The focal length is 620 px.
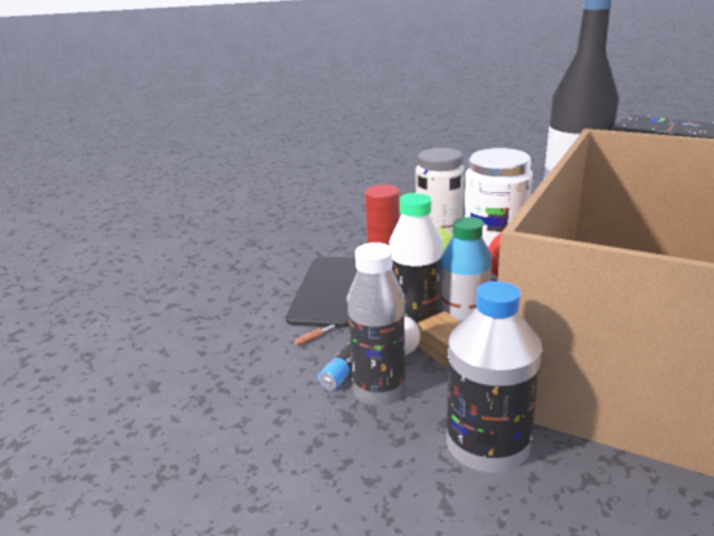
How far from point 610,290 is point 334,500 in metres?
0.25

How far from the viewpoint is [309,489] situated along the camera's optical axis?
46.9 cm

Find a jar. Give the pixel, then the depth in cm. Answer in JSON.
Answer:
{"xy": [497, 187], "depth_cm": 73.4}

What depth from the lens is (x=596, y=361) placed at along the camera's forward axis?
46.9 centimetres

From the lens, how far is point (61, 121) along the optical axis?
5.252ft

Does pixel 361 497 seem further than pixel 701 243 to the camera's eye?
No

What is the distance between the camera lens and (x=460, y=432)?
47.4 cm

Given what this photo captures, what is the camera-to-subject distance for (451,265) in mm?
622

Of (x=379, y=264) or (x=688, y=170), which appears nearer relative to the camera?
(x=379, y=264)

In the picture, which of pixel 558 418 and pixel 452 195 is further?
pixel 452 195

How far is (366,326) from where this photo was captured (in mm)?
515

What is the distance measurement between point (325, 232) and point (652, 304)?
0.53 metres

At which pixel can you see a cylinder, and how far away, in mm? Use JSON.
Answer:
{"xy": [382, 213], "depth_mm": 791}

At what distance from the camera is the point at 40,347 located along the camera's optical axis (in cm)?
66.4

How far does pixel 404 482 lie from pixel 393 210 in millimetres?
402

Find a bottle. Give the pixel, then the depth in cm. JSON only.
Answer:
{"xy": [377, 327], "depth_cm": 51.3}

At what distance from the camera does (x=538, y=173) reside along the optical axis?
1.07m

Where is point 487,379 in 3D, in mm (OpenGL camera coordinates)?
(93, -79, -437)

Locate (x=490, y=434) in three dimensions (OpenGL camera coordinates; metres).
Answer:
(0.099, -0.124, -0.459)

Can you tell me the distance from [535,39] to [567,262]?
2169mm
